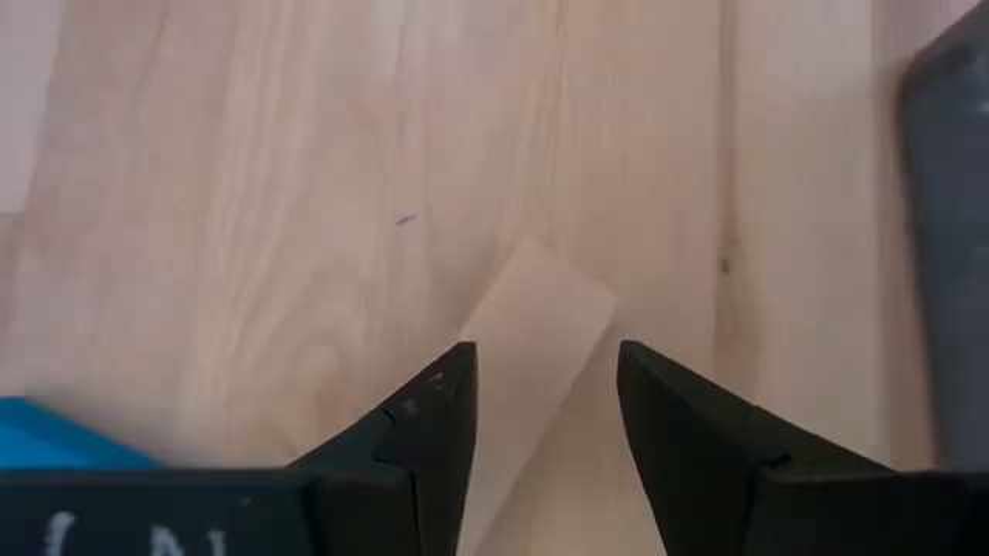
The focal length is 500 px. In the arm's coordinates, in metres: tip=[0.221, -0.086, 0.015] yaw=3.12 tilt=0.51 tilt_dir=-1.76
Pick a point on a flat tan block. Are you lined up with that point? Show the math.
Flat tan block: at (533, 309)
Spot straight below the gripper: (530, 368)
Gap right in the picture ≈ 0.001 m
Gap up in the picture ≈ 0.015 m
Picture right, in the arm's axes = (cos(yaw), sin(yaw)) = (cos(3.12), sin(3.12)) = (-1.000, 0.022)
Picture up, in the arm's axes = (-sin(yaw), cos(yaw)) = (-0.022, -1.000)
Move = gap right × picture right + gap up × picture up = 0.001 × (-1.000, 0.022) + 0.015 × (-0.022, -1.000) = (-0.001, -0.015) m
New position = tip + move = (0.221, -0.086) + (-0.001, -0.015) = (0.220, -0.101) m
Length of the move = √((-0.001)² + (-0.015)²) = 0.015 m
Lined up (within 0.02 m)? 0.015 < 0.02, so yes
